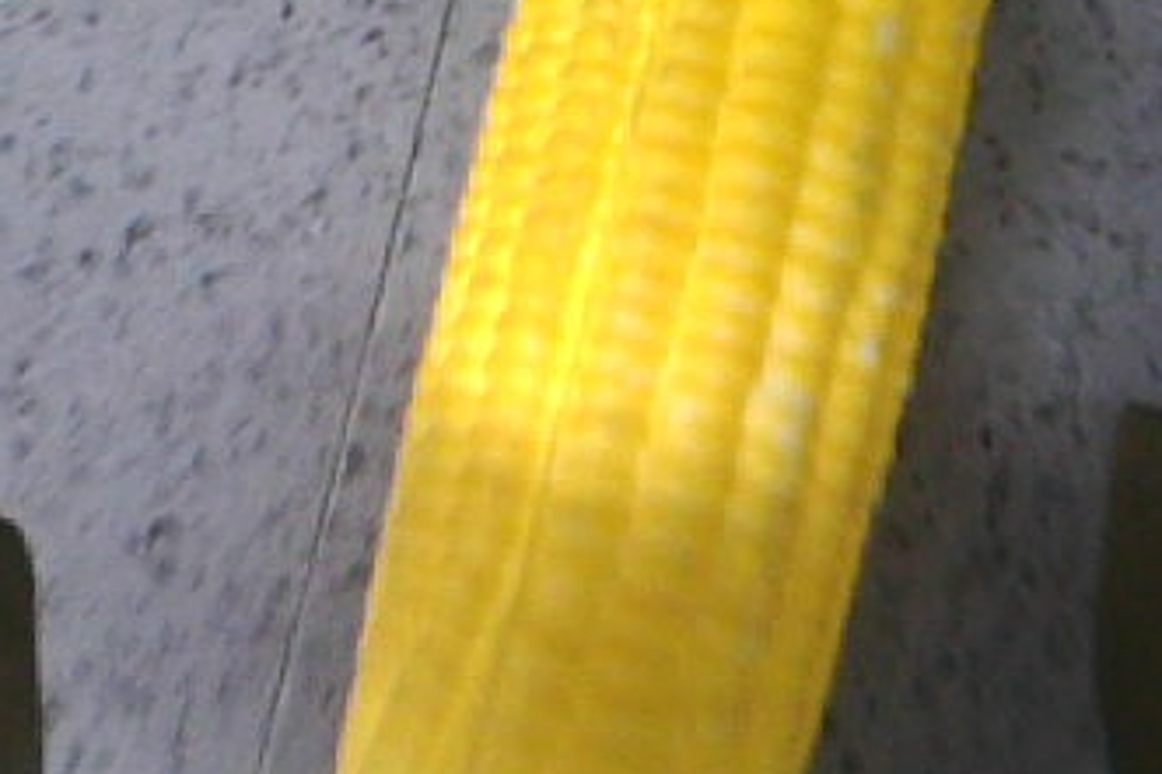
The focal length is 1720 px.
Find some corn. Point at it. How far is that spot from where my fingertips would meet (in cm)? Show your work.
Where the fingertips would meet: at (590, 604), depth ≈ 11.7 cm
Corn: at (684, 295), depth ≈ 16.2 cm
Ahead = object depth - fingertip depth = 16.2 - 11.7 = 4.5 cm
Right of the fingertips ≈ 1.0 cm
Down from the fingertips ≈ -1.6 cm
Total distance = √(ahead² + right² + down²) = √(4.5² + 1.0² + (-1.6)²) = 4.9 cm
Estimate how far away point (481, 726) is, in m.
0.155
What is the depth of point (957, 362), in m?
0.203
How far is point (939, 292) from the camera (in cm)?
20.5
